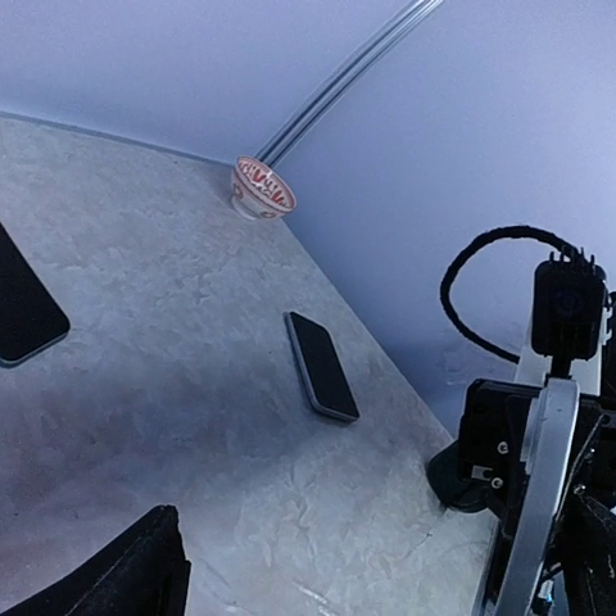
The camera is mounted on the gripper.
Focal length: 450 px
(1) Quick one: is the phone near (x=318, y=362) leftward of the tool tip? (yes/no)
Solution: Yes
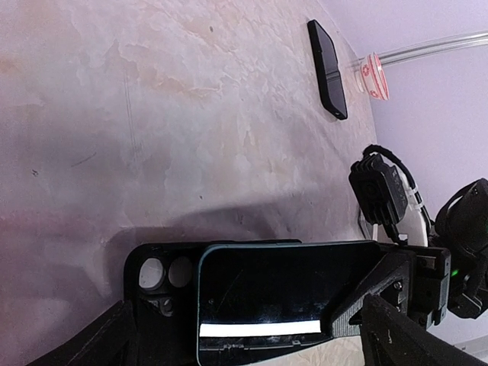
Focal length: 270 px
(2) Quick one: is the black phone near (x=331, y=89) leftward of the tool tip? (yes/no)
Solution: No
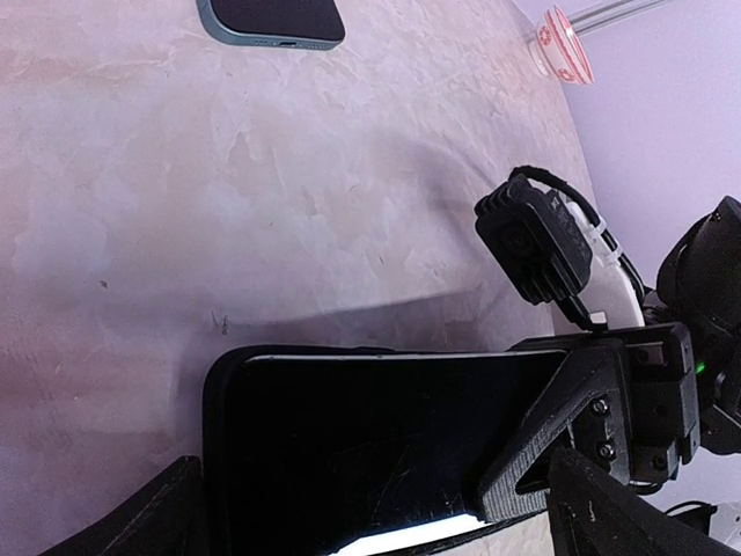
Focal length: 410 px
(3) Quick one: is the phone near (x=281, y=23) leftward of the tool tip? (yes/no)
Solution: Yes
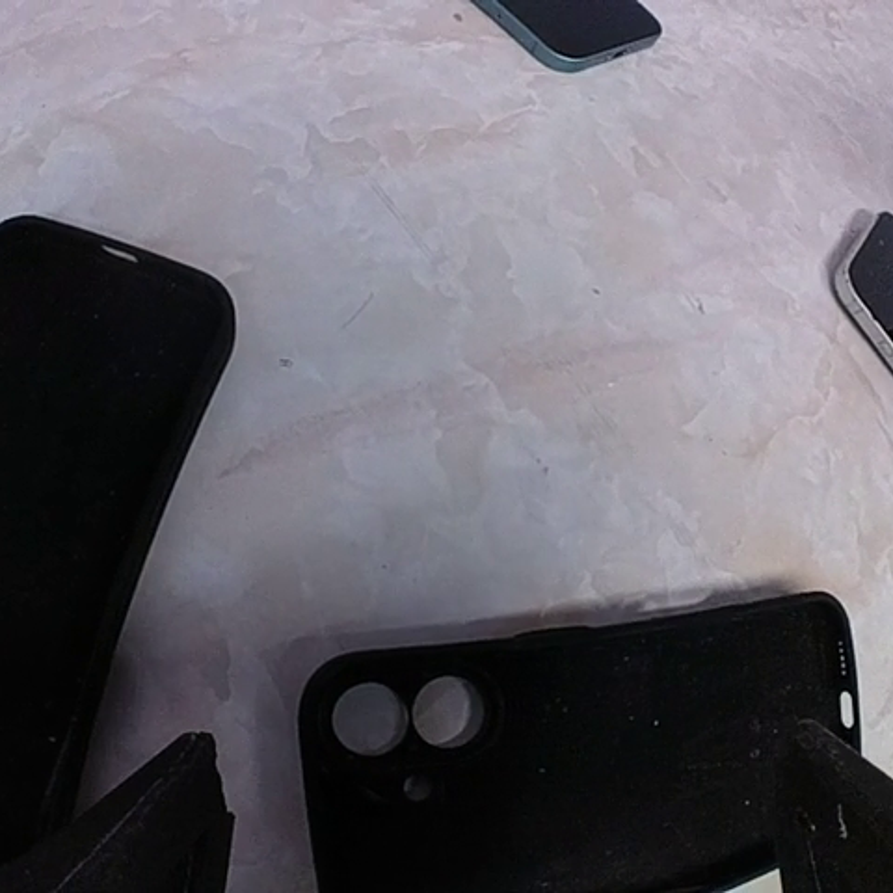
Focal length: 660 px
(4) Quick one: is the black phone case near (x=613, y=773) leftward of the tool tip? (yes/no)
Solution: No
